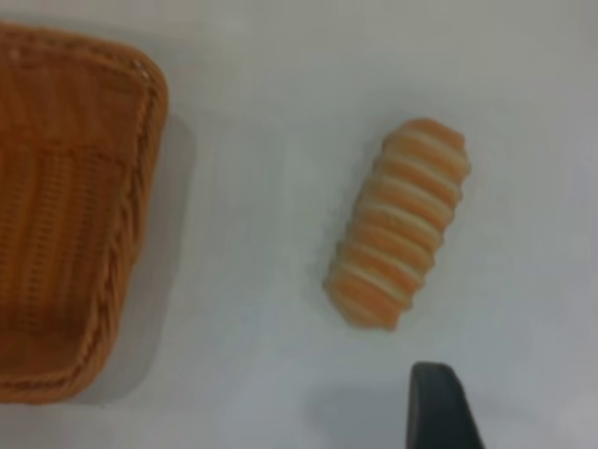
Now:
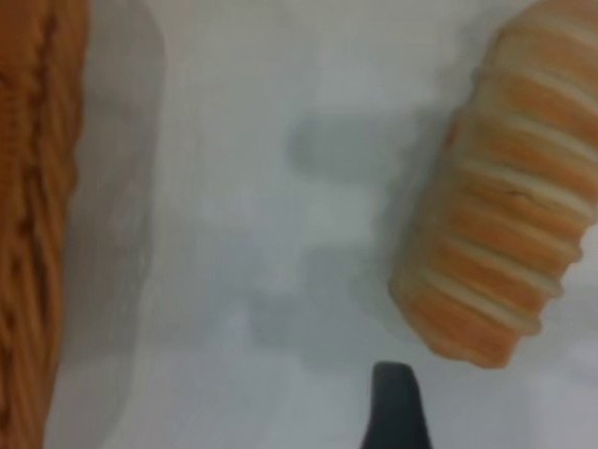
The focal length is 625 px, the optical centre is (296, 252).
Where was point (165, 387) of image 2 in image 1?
[180, 348]
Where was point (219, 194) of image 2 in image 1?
[224, 229]
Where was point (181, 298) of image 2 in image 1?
[195, 291]
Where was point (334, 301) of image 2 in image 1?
[291, 298]
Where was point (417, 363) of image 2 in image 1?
[343, 340]
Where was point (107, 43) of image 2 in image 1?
[167, 145]
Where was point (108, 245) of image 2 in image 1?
[154, 256]
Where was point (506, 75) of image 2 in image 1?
[387, 162]
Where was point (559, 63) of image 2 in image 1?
[413, 155]
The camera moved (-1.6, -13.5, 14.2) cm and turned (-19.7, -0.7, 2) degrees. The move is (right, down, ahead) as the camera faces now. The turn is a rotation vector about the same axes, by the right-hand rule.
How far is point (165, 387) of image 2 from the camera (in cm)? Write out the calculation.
Match in image 1: (180, 348)
Lens distortion: small
With the camera's turn undone = (180, 348) rotated by (19.7, 0.7, -2) degrees = (187, 135)
Shift in y = 135 − 387 = -252 px
Pixels from centre = 135 − 252 = -117 px
Depth = (focal length × move down − pixels from centre × move ahead) / shift = (625 × (-13.5) − (-117) × 14.2) / (-252) = (-8437.5 − (-1661.4)) / (-252) = -6776.1 / (-252) = 26.9 cm
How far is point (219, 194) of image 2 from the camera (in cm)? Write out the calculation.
Match in image 1: (224, 229)
Lens distortion: small
With the camera's turn undone = (224, 229) rotated by (19.7, 0.7, -2) degrees = (222, 5)
Shift in y = 5 − 194 = -189 px
Pixels from centre = 5 − 252 = -247 px
Depth = (focal length × move down − pixels from centre × move ahead) / shift = (625 × (-13.5) − (-247) × 14.2) / (-189) = (-8437.5 − (-3507.4)) / (-189) = -4930.1 / (-189) = 26.1 cm
